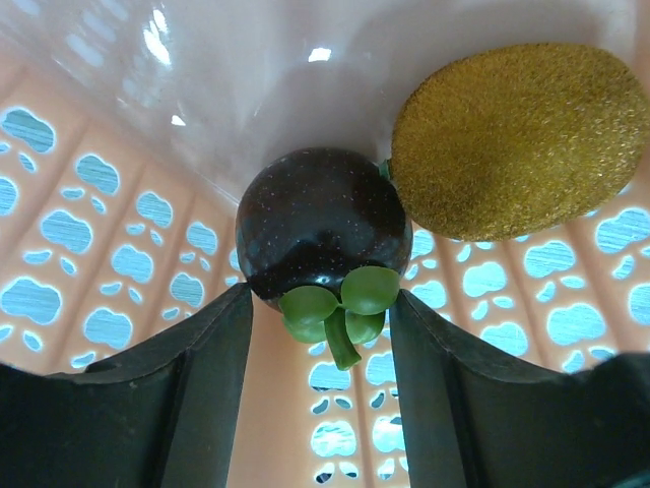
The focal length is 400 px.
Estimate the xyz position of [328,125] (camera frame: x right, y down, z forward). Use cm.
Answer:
(0.1, -4.5, 14.8)

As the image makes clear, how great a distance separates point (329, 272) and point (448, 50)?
79 mm

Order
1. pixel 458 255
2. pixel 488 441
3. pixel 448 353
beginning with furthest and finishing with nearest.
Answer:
1. pixel 458 255
2. pixel 448 353
3. pixel 488 441

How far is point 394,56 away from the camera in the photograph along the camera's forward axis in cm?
12.7

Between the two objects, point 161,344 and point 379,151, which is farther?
point 379,151

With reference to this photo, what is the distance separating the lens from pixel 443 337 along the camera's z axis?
0.093 metres

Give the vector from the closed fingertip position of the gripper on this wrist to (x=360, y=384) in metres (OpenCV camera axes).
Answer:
(0.015, 0.036, 0.001)

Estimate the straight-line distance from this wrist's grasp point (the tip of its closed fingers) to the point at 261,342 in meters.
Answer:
0.032

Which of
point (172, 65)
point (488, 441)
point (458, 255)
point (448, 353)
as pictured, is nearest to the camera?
point (488, 441)

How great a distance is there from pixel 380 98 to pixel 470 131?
0.129 ft

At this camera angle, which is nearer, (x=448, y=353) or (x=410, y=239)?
(x=448, y=353)

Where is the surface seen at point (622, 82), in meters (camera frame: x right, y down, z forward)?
(0.075, -0.041, 0.099)

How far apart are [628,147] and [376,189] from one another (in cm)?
6.8

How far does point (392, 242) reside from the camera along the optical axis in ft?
0.416

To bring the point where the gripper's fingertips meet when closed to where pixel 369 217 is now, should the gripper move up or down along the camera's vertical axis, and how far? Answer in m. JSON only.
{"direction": "up", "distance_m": 0.026}

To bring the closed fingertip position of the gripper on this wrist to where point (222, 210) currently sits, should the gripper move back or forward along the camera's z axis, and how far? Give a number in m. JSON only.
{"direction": "forward", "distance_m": 0.022}

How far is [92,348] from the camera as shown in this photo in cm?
11.0

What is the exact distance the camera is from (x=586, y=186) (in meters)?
0.107

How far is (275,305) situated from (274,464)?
5.6 cm

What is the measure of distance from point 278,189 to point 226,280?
0.049m

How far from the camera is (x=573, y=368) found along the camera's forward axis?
0.118m

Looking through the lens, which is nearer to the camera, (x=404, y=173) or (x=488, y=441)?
(x=488, y=441)

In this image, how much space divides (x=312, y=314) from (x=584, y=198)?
84mm

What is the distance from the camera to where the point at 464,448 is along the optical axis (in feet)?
0.227

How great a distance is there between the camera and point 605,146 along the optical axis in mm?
102

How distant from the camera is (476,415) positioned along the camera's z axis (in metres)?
0.064

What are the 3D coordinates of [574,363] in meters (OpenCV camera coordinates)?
(0.075, 0.036, 0.119)
